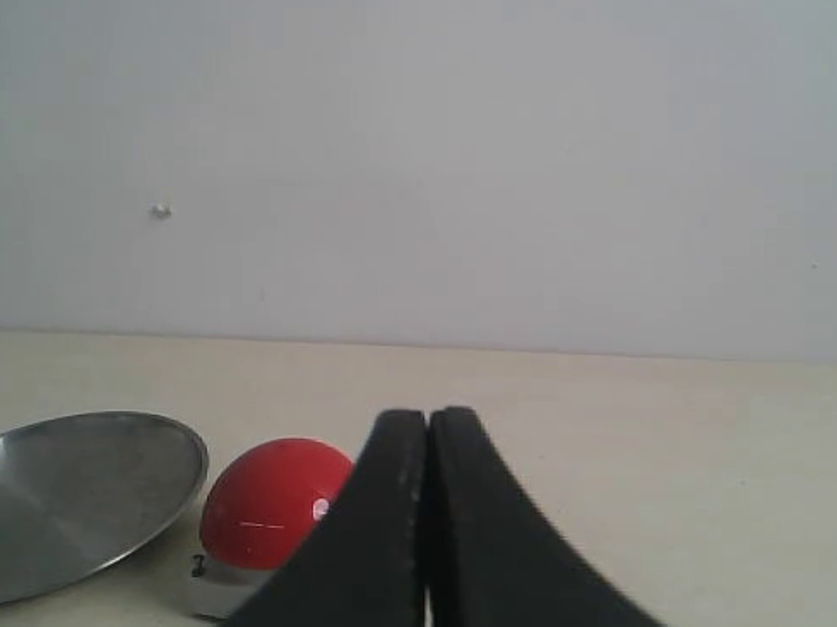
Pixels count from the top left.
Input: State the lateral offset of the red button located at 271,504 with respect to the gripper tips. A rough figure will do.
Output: Close to 8 centimetres to the left.
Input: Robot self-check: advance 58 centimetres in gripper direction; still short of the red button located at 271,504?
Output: no
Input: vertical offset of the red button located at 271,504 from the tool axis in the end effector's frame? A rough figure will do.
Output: That's 21 centimetres down, gripper frame.
